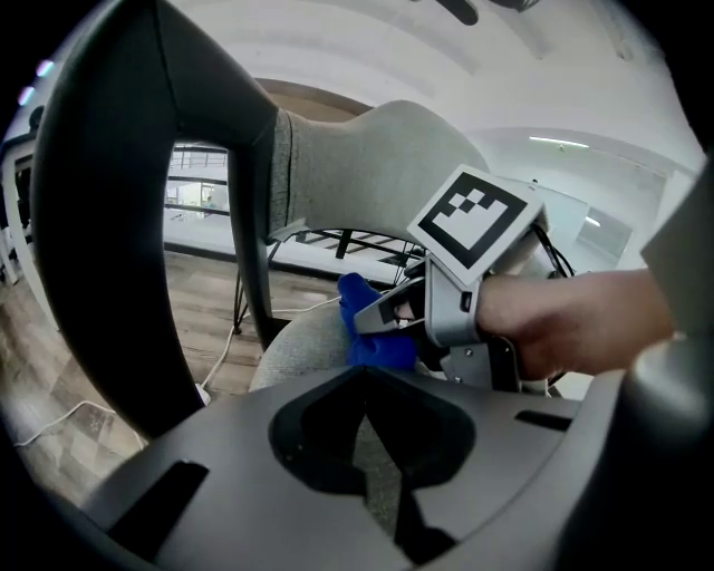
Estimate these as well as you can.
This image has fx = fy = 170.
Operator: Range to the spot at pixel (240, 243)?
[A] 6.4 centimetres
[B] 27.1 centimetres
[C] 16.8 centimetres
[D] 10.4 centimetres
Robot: D
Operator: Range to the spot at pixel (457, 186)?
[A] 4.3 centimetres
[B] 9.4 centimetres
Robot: B
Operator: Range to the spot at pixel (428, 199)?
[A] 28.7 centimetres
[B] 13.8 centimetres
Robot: A
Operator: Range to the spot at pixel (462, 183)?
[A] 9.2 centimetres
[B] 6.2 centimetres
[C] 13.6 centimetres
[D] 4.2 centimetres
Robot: A
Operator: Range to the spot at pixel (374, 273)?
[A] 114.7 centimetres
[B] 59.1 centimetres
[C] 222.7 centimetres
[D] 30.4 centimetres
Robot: A
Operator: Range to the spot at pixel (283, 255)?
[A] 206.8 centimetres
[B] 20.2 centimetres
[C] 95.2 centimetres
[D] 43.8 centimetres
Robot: C
